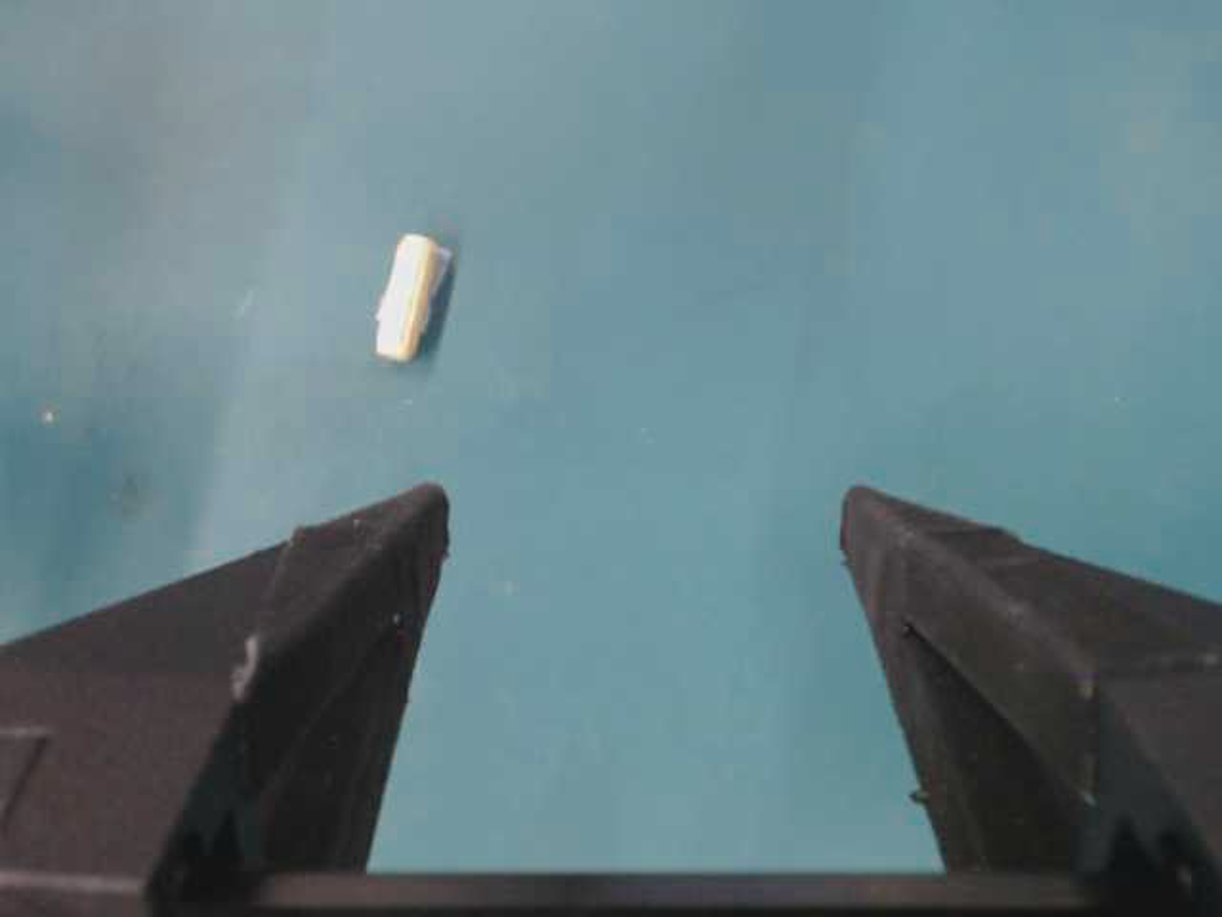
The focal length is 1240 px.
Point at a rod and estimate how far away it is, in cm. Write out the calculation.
Position in the image: (411, 295)
Opposite edges: (399, 363), (430, 237)
Apparent size = √((430 − 399)² + (363 − 237)²) = 130 px
Actual size ≈ 2.5 cm
Depth = focal length × actual size ÷ apparent size = 1240 × 2.5 ÷ 130 = 23.8 cm
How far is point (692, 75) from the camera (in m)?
0.25
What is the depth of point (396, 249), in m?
0.24
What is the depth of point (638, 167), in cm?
24.5
